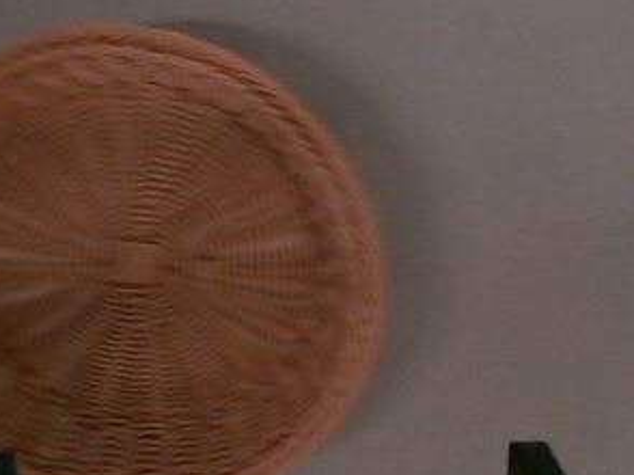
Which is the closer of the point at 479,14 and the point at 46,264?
the point at 479,14

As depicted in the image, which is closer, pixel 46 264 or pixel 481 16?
pixel 481 16

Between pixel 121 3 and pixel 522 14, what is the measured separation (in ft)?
0.78

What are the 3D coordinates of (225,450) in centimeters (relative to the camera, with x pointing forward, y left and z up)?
(54.3, 5.6, -13.2)

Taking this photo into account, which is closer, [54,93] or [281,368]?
[54,93]

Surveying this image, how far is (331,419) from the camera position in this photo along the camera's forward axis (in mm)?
513

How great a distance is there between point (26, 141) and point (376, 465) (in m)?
0.31

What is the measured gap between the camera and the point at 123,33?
44.6cm

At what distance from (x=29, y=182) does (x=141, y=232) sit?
73 mm

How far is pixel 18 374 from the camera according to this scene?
556 millimetres

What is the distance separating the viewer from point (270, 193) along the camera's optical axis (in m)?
0.51

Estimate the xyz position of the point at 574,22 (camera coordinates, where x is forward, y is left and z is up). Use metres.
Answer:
(0.480, -0.154, 0.128)

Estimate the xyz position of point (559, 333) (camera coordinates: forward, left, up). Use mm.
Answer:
(538, -158, -62)

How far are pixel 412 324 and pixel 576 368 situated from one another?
0.11m

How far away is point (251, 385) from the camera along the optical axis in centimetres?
54.7

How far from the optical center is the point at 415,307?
54.1cm

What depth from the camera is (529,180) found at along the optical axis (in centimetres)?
51.0

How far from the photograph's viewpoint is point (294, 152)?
47.8cm

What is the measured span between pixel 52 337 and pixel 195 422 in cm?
10.5

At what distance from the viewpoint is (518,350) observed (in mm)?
544

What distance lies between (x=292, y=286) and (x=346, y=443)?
0.398 feet
